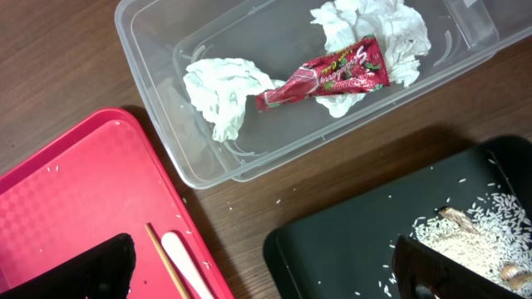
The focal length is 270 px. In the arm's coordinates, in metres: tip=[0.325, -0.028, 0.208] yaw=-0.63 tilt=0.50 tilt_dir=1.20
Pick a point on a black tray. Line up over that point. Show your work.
Black tray: at (327, 252)
Where the gripper would land: (289, 189)
Error right in the image: about 0.042 m
Error up in the image: about -0.068 m
Image right, in the arm's axes = (cos(yaw), sin(yaw)) = (cos(-0.63), sin(-0.63)) = (0.808, -0.589)
Image up, in the arm's axes = (-sin(yaw), cos(yaw)) = (0.589, 0.808)
Move = error right * image right + error up * image up = 0.042 * (0.808, -0.589) + (-0.068) * (0.589, 0.808) = (-0.006, -0.080) m
Target = tip + move = (0.325, -0.028) + (-0.006, -0.080) = (0.319, -0.108) m
Length of the move = sqrt((-0.006)^2 + (-0.080)^2) = 0.080 m
Lined up before moving (within 0.02 m)? 0.080 >= 0.02, so no
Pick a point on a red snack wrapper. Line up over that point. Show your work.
Red snack wrapper: at (347, 71)
Where the gripper would land: (289, 189)
Error right in the image: about 0.059 m
Error up in the image: about 0.122 m
Image right, in the arm's axes = (cos(yaw), sin(yaw)) = (cos(-0.63), sin(-0.63)) = (0.808, -0.589)
Image up, in the arm's axes = (-sin(yaw), cos(yaw)) = (0.589, 0.808)
Move = error right * image right + error up * image up = 0.059 * (0.808, -0.589) + 0.122 * (0.589, 0.808) = (0.120, 0.064) m
Target = tip + move = (0.325, -0.028) + (0.120, 0.064) = (0.445, 0.036) m
Length of the move = sqrt(0.120^2 + 0.064^2) = 0.136 m
Lined up before moving (within 0.02 m)? 0.136 >= 0.02, so no
